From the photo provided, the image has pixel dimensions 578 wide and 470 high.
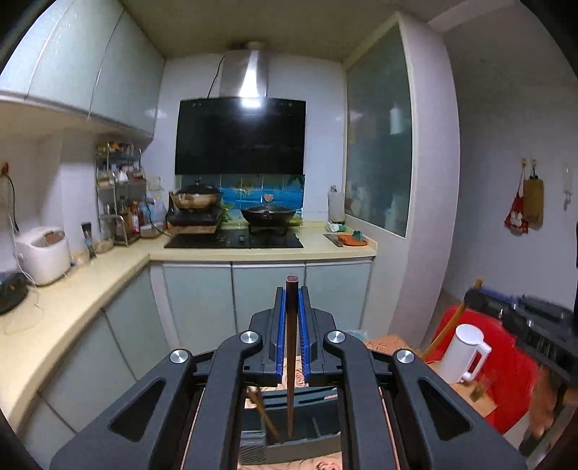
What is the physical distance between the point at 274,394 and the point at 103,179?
1339mm

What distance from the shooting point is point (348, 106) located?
1.414 m

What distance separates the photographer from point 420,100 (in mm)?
707

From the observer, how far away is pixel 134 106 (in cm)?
91.6

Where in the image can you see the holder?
(300, 434)

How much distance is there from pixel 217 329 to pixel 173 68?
6.121ft

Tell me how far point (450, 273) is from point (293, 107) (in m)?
2.211

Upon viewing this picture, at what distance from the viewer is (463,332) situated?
605mm

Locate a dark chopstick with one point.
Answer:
[290,362]

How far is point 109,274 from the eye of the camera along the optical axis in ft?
2.246

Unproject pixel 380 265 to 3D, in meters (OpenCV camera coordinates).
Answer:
(0.488, 0.133, 1.105)

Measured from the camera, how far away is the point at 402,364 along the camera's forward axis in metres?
0.061

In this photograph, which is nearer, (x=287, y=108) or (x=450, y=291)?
(x=287, y=108)

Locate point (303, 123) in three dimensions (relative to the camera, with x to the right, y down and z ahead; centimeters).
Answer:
(9.9, -77.3, 133.3)

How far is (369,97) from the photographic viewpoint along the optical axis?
1.109m

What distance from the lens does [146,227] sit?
116.8 cm

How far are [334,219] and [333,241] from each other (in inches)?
13.63

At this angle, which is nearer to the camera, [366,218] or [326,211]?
[366,218]

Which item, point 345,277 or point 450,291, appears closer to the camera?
point 345,277
